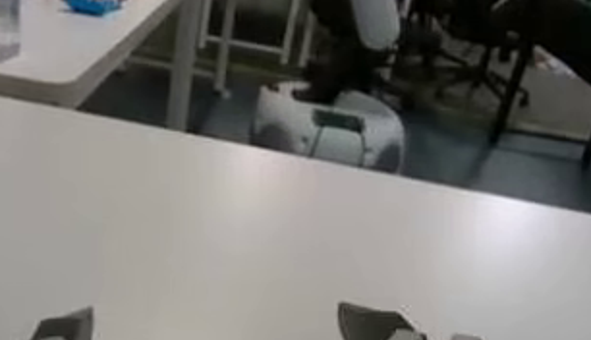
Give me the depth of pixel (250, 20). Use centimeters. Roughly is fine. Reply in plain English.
From where the picture was taken, pixel (250, 20) is about 432cm away.
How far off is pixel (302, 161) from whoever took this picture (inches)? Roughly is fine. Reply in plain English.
The depth of pixel (302, 161) is 24in.
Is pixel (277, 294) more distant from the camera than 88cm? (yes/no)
no
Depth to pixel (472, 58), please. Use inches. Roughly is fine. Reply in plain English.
In camera coordinates, pixel (472, 58) has a depth of 160in.
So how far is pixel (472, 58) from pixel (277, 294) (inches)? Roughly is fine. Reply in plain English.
The distance of pixel (472, 58) from pixel (277, 294) is about 152in.
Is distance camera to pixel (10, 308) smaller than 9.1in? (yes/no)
no
